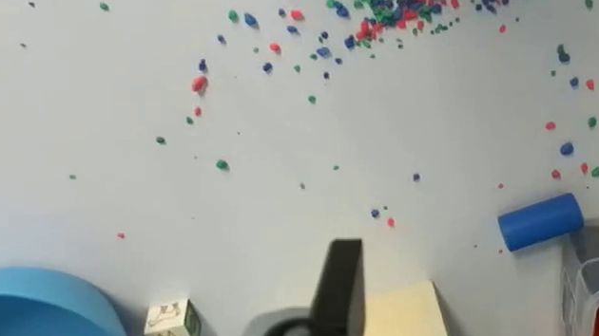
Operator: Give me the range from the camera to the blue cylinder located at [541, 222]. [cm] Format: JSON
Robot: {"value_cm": 51.6}
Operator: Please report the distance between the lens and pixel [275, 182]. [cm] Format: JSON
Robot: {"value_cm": 51.8}
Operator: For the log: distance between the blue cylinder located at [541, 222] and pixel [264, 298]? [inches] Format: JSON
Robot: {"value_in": 9.0}
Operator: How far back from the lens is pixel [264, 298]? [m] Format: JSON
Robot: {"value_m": 0.574}
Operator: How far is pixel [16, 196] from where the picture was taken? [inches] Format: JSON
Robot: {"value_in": 20.4}
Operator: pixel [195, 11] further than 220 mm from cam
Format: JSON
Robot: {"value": true}
